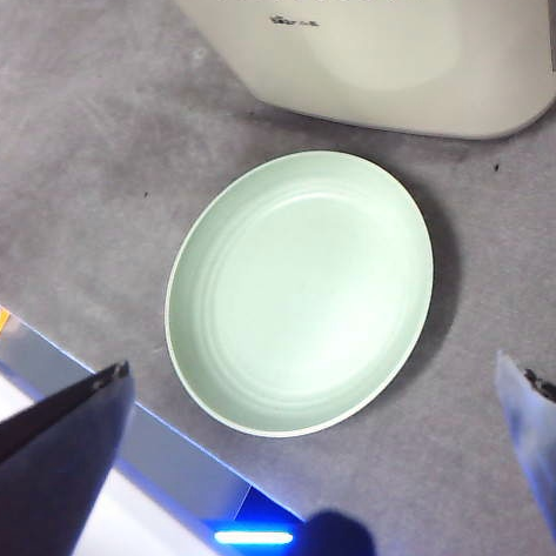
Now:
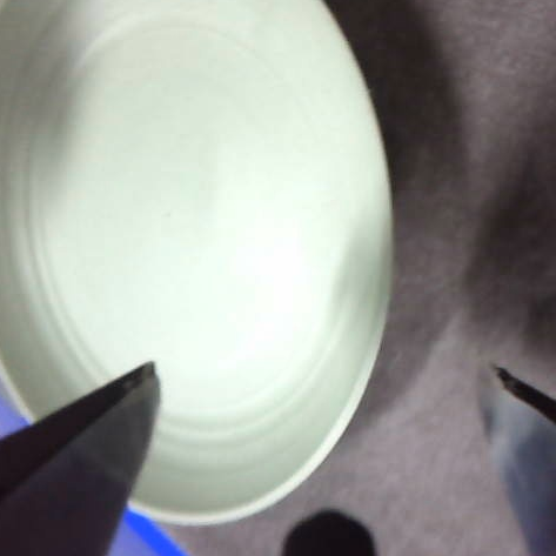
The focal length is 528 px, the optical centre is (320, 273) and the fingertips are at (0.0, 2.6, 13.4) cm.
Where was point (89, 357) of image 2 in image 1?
[226, 366]
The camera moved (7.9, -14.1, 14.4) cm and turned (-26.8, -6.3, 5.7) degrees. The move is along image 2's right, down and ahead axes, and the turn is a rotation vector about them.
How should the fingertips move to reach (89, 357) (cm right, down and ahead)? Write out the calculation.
Match in image 1: (226, 366)
Lens distortion: small
Without the rotation = (226, 366) rotated by (26.8, 6.3, -5.7) degrees = (281, 120)
Parallax in y = 120 - 357 = -237 px
Pixels from centre = 120 - 273 = -153 px
Depth = (focal length * move down - pixels from centre * move ahead) / parallax = (528 * (-14.1) - (-153) * 14.4) / (-237) = (-7444.8 - (-2203.2)) / (-237) = -5241.6 / (-237) = 22.1 cm
Right of the camera = (x - centre x) * depth / focal length = (89 - 320) * 22.1 / 528 = -9.7 cm
Down from the camera = (y - centre y) * depth / focal length = (357 - 273) * 22.1 / 528 = 3.5 cm
From the fingertips = (right, down, depth) - fingertips = (-9.7, 3.5, 22.1) - (0.0, 2.6, 13.4) = (-9.7, 0.9, 8.7) cm
Between the fingers? no
